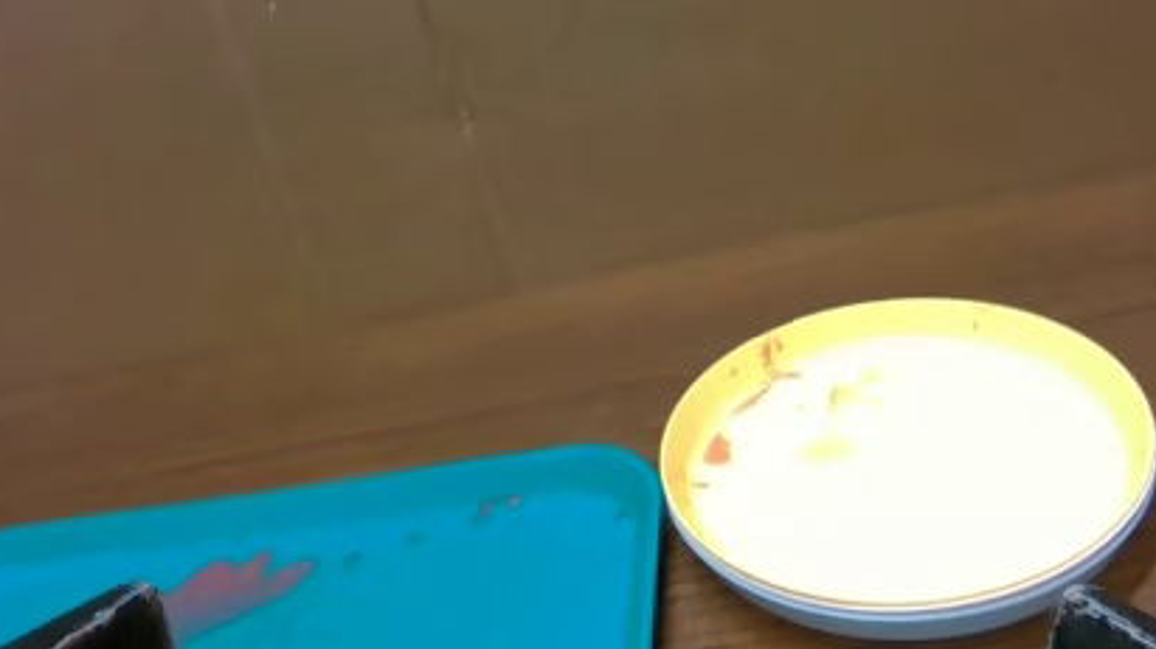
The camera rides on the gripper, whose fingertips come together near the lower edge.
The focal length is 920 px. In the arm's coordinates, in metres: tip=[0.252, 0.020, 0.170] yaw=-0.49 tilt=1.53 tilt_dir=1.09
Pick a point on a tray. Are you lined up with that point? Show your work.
Tray: at (417, 613)
Where the gripper would land, going straight down: below the picture
Offset right in the picture ≈ -0.126 m
Offset up in the picture ≈ 0.202 m
Picture right, in the arm's axes = (cos(yaw), sin(yaw)) = (cos(-0.49), sin(-0.49)) = (0.882, -0.471)
Picture up, in the arm's axes = (-sin(yaw), cos(yaw)) = (0.471, 0.882)
Move = offset right × picture right + offset up × picture up = -0.126 × (0.882, -0.471) + 0.202 × (0.471, 0.882) = (-0.016, 0.238) m
New position = tip + move = (0.252, 0.020) + (-0.016, 0.238) = (0.236, 0.258) m
Length of the move = √((-0.016)² + 0.238²) = 0.239 m
Lined up (within 0.02 m)? 0.239 ≥ 0.02, so no
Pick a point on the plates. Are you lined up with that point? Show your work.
Plates: at (909, 464)
Where the gripper would land, going straight down: below the picture
Offset right in the picture ≈ 0.079 m
Offset up in the picture ≈ 0.229 m
Picture right, in the arm's axes = (cos(yaw), sin(yaw)) = (cos(-0.49), sin(-0.49)) = (0.882, -0.471)
Picture up, in the arm's axes = (-sin(yaw), cos(yaw)) = (0.471, 0.882)
Move = offset right × picture right + offset up × picture up = 0.079 × (0.882, -0.471) + 0.229 × (0.471, 0.882) = (0.178, 0.165) m
New position = tip + move = (0.252, 0.020) + (0.178, 0.165) = (0.430, 0.185) m
Length of the move = √(0.178² + 0.165²) = 0.243 m
Lined up (within 0.02 m)? 0.243 ≥ 0.02, so no
